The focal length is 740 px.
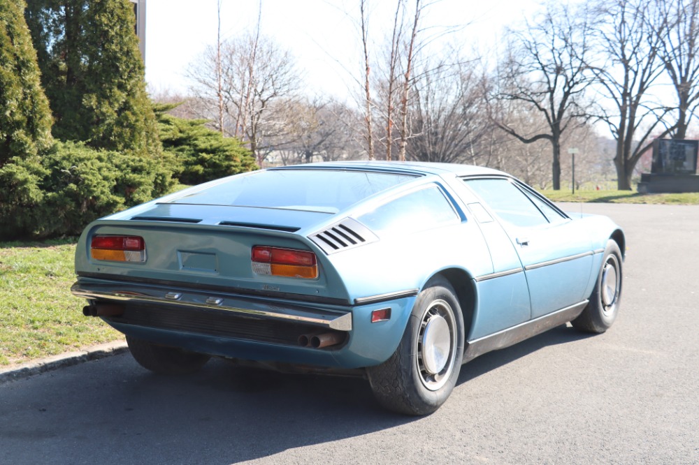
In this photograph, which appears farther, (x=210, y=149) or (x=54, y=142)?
(x=210, y=149)

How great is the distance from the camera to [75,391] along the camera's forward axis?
4.47 m

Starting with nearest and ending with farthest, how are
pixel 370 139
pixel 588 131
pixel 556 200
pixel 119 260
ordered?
pixel 119 260 < pixel 370 139 < pixel 556 200 < pixel 588 131

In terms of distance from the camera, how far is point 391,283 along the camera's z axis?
148 inches

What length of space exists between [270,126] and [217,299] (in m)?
42.8

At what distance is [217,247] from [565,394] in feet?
7.70

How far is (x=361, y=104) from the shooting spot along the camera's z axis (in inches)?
541

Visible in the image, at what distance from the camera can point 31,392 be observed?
441cm

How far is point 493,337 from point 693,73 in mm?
42806

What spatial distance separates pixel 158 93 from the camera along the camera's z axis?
208 ft

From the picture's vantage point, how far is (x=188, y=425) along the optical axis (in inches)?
153

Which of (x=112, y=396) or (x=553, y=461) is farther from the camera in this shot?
(x=112, y=396)

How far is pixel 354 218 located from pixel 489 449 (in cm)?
135

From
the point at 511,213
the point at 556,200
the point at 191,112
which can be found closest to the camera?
the point at 511,213

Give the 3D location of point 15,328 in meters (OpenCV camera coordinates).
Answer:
(-2.51, 0.72, 5.51)

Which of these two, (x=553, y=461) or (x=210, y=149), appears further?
(x=210, y=149)

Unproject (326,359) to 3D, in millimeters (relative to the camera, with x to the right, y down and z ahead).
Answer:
(-115, 647, 3729)

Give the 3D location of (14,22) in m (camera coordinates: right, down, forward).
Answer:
(-3.93, -2.46, 8.62)

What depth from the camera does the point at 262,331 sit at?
373 cm

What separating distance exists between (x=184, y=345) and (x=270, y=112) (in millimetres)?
40668

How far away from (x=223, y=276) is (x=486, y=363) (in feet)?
7.88

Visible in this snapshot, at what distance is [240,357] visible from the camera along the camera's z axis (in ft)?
12.9

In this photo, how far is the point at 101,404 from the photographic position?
4223mm
